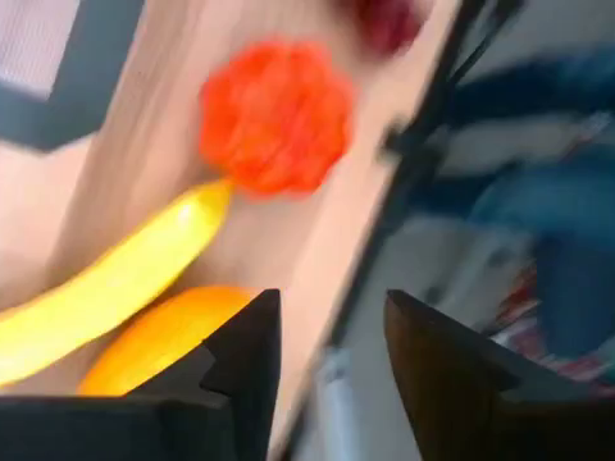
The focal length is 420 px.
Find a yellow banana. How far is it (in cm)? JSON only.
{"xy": [48, 319], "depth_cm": 17.9}
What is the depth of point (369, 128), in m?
0.278
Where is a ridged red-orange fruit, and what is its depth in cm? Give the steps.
Pixel: (274, 118)
Opposite edges: (274, 194), (280, 38)
Size in pixels = sqrt((280 - 274)**2 + (194 - 38)**2) = 156 px
Real size ~ 7.3 cm
Depth = focal length * real size / size in pixels = 420 * 7.3 / 156 = 19.7 cm
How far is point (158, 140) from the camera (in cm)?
21.6
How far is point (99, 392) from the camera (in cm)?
19.2
